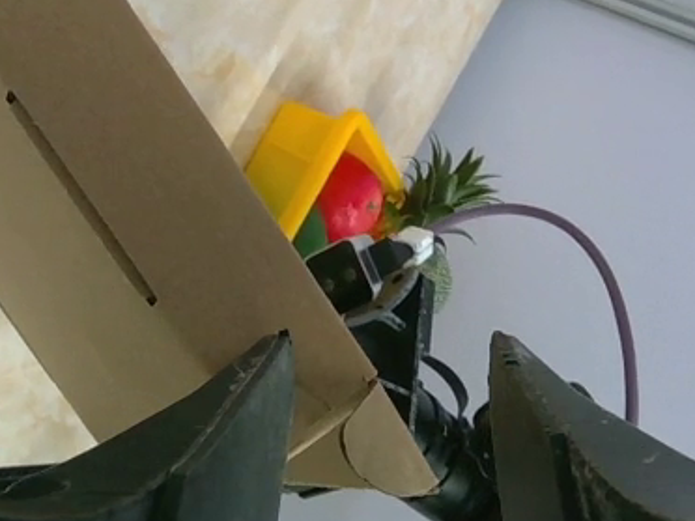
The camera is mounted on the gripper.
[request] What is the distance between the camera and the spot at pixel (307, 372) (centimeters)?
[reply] 15.0 cm
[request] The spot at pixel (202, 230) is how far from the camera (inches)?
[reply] 6.4 in
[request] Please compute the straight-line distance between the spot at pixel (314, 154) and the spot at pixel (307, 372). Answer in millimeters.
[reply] 372 mm
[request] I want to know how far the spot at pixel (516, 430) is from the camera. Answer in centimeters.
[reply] 10.9 cm
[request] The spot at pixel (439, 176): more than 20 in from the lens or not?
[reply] yes
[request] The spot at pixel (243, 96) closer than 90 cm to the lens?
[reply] yes
